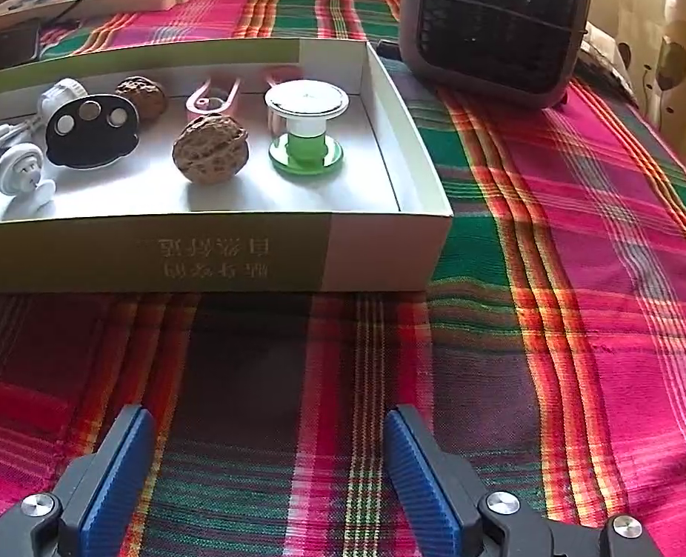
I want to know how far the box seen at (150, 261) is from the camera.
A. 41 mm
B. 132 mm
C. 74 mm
B
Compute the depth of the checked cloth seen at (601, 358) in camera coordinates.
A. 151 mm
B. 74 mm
A
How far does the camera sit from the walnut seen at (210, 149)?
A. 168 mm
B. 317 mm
A
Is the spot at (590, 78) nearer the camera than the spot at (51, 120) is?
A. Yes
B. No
B
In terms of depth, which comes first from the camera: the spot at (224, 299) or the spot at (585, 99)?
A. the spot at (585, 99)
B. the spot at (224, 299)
B
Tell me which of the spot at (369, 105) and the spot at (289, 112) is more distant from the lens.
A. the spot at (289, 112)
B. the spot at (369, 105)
B
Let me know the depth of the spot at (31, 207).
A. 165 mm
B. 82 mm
A
